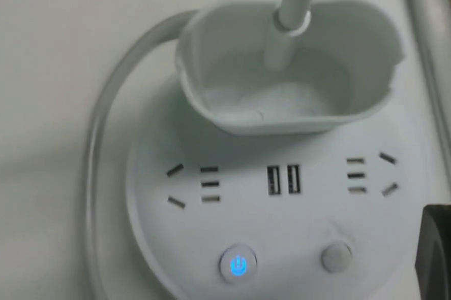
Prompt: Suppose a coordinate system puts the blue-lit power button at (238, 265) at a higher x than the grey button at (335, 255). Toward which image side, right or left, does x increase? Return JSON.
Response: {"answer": "left"}

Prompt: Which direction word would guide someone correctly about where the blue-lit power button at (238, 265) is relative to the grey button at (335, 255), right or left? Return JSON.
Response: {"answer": "left"}

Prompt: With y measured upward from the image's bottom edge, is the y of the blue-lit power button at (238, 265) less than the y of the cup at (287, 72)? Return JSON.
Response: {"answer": "yes"}

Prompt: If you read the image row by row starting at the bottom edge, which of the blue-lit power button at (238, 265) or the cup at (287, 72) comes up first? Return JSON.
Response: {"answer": "the blue-lit power button"}

